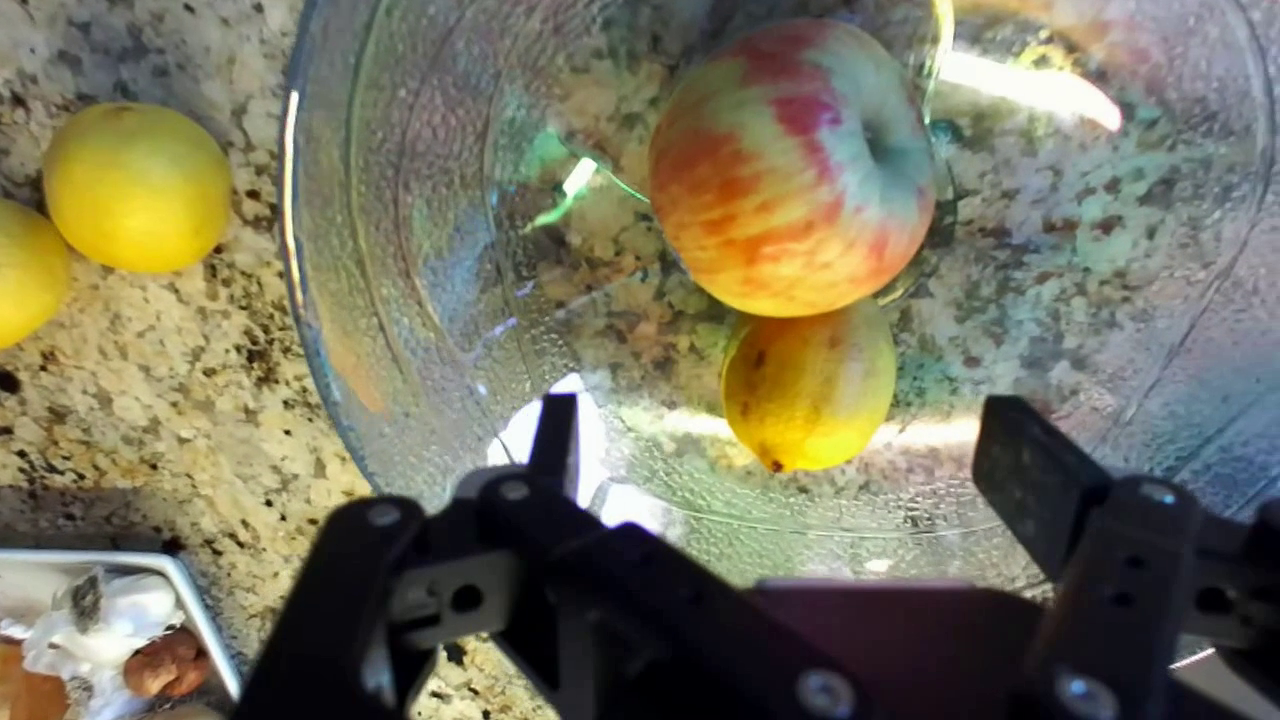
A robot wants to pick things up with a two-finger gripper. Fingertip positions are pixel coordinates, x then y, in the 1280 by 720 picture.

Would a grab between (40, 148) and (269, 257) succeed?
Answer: Yes

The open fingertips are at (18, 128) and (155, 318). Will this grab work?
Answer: No

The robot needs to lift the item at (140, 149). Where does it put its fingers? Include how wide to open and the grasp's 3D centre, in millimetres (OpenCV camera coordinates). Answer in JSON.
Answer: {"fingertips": [[70, 86], [223, 279]], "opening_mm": 80, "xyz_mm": [-182, -64, 271]}

